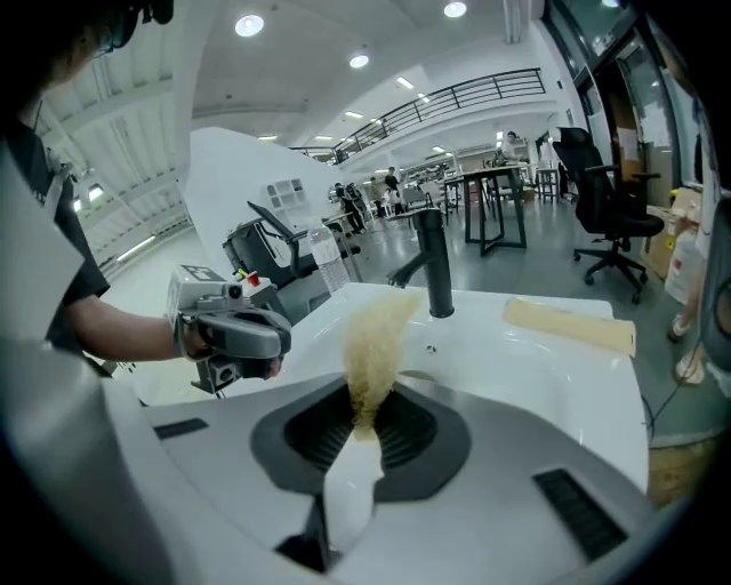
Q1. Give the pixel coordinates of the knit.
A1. can't see any knit

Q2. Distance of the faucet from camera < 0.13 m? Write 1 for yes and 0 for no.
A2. 0

